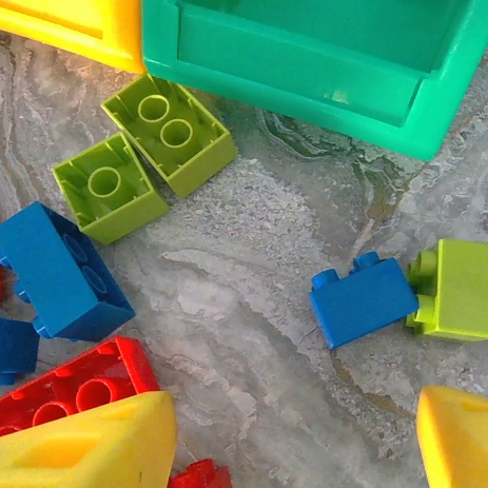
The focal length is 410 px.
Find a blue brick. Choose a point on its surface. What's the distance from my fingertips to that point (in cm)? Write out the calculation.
Where the fingertips would meet: pixel (297, 409), depth ≈ 9.3 cm
Blue brick: pixel (357, 305), depth ≈ 13.4 cm
Forward = object depth - fingertip depth = 13.4 - 9.3 = 4.1 cm
Right of the fingertips ≈ 2.0 cm
Down from the fingertips ≈ -1.9 cm
Total distance = √(forward² + right² + down²) = √(4.1² + 2.0² + (-1.9)²) = 4.9 cm
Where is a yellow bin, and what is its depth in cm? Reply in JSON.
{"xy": [99, 31], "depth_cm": 16.3}
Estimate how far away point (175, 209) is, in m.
0.180
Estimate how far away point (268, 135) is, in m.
0.188
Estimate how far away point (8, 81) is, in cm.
20.2
